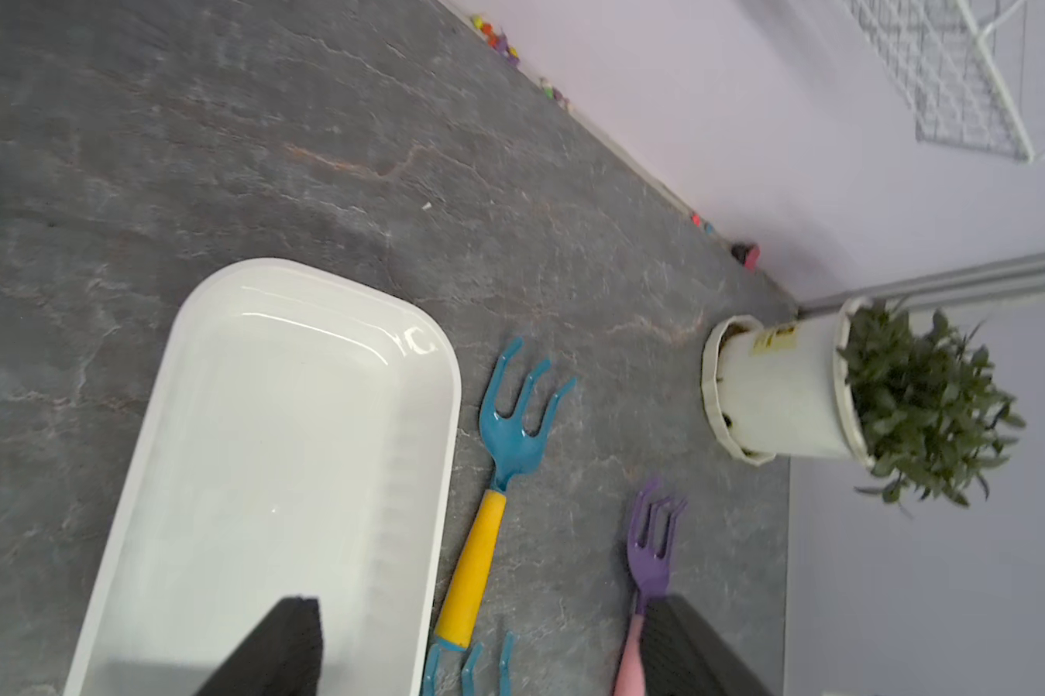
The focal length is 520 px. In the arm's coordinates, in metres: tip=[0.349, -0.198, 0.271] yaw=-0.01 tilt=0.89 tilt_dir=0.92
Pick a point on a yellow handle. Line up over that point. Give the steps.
Yellow handle: pixel (469, 581)
Spot straight below the gripper: (206, 501)
Error right in the image ≈ 0.169 m
Error up in the image ≈ -0.058 m
Image right, in the arm's axes = (cos(yaw), sin(yaw)) = (cos(-0.01), sin(-0.01)) = (1.000, -0.010)
Image up, in the arm's axes = (-sin(yaw), cos(yaw)) = (0.010, 1.000)
Move = error right × image right + error up × image up = 0.169 × (1.000, -0.010) + (-0.058) × (0.010, 1.000) = (0.168, -0.060) m
Goal = tip + move = (0.349, -0.198) + (0.168, -0.060) = (0.517, -0.258) m
Distance to move = √(0.168² + (-0.060)²) = 0.178 m
Lined up before moving (within 0.02 m)? 0.178 ≥ 0.02, so no
